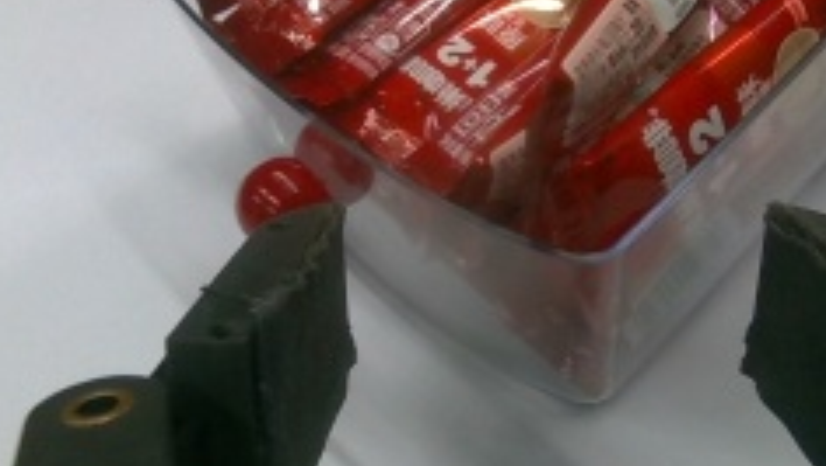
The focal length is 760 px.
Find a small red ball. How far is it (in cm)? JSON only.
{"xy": [285, 187], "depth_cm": 13.4}
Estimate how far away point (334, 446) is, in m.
0.141
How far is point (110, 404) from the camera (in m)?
0.066
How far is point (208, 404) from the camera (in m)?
0.069
